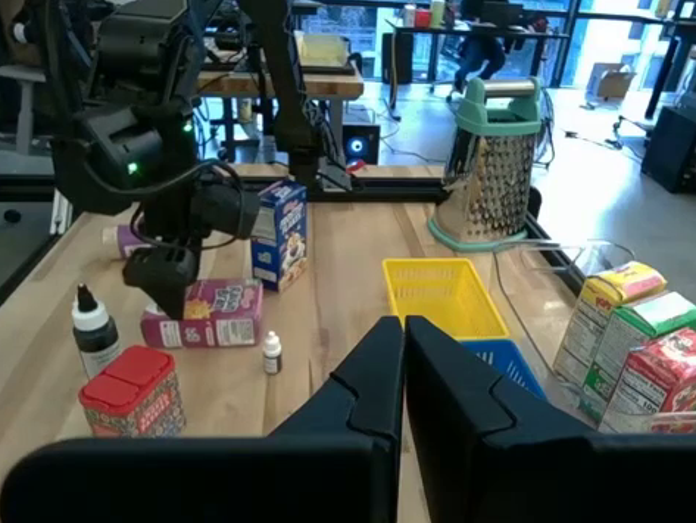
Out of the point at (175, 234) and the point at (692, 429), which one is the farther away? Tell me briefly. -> The point at (175, 234) is deeper.
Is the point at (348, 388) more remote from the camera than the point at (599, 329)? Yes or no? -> No
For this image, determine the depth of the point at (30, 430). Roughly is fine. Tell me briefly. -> Roughly 428 millimetres.
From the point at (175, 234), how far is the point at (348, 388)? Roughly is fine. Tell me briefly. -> It comes to 435 millimetres.
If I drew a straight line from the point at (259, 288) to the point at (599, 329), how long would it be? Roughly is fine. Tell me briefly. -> Estimated: 357 millimetres.
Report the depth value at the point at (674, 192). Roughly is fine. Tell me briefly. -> The depth is 3057 millimetres.
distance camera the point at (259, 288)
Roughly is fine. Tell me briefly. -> Its depth is about 557 millimetres.
